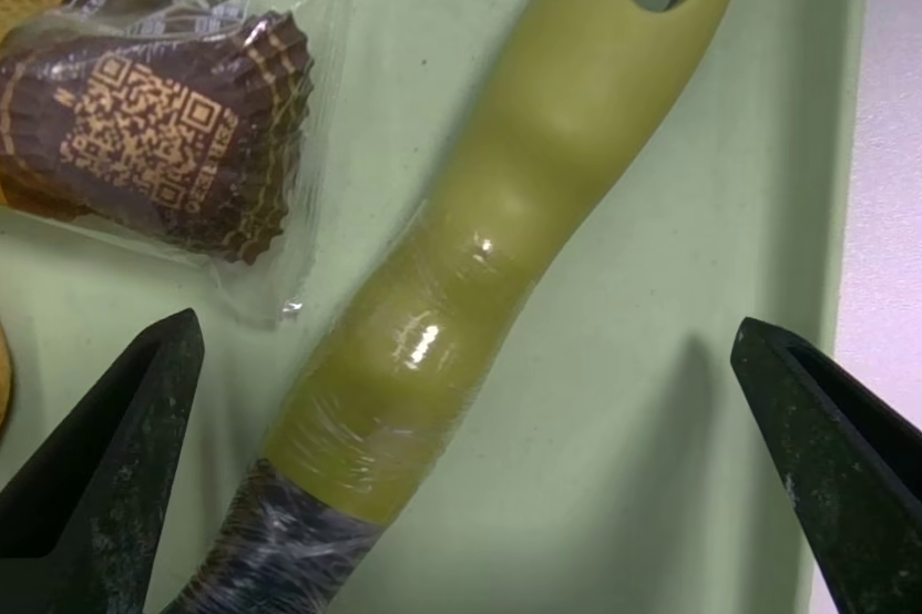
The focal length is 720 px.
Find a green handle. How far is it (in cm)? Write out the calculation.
Pixel: (598, 61)
Edges: (321, 500), (633, 2)
Apparent size = sqrt((633 - 321)**2 + (500 - 2)**2) = 588 px
True size ~ 8.8 cm
Depth = focal length * true size / apparent size = 720 * 8.8 / 588 = 10.8 cm
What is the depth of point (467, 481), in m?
0.142
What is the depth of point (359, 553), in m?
0.122
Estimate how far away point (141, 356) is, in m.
0.103
